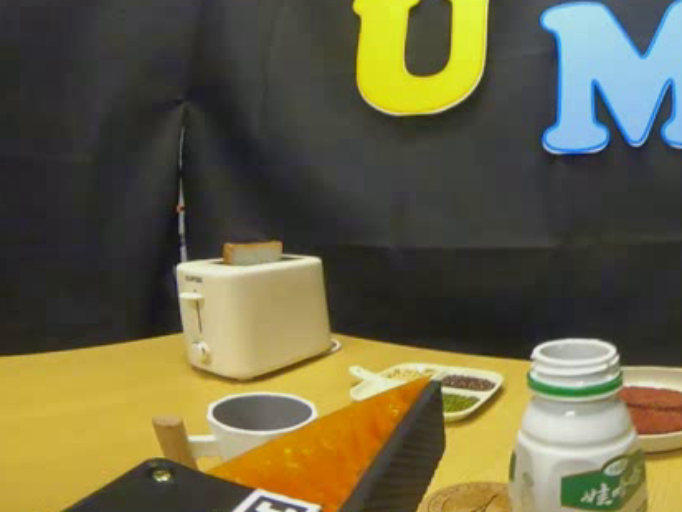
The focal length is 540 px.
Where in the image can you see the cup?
(255,423)

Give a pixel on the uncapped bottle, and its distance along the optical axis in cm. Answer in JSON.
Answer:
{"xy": [578, 486], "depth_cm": 17.3}

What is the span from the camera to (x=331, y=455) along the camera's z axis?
11.8 cm

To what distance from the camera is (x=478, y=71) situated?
3.067ft

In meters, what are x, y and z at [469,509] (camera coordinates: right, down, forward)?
(0.069, 0.212, 0.351)

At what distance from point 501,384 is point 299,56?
37.52 inches

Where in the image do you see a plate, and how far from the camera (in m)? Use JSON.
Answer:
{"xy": [669, 407], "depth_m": 0.395}

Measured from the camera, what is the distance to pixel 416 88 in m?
1.018

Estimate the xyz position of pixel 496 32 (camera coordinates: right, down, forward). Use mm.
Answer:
(267, -481, 908)

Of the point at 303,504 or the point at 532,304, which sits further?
the point at 532,304

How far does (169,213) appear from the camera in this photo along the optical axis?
139.6 cm

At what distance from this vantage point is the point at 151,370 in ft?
2.627

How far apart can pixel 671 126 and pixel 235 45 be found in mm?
1096

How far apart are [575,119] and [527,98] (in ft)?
0.338

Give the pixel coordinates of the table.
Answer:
(12, 418)

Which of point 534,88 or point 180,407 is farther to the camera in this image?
point 534,88

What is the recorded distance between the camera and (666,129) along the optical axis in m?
0.737

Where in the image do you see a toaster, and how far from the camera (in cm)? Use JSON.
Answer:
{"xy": [251, 311], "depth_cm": 78.5}

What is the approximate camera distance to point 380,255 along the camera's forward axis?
109.5cm

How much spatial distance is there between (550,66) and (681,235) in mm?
416

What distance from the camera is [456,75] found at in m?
0.962

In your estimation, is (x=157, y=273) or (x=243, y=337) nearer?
(x=243, y=337)

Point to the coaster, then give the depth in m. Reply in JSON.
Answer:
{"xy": [468, 511], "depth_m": 0.349}
